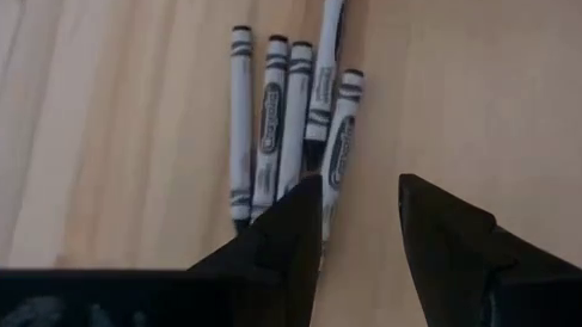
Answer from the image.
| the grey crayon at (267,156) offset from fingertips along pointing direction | 0.042 m |
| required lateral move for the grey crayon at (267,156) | Left |
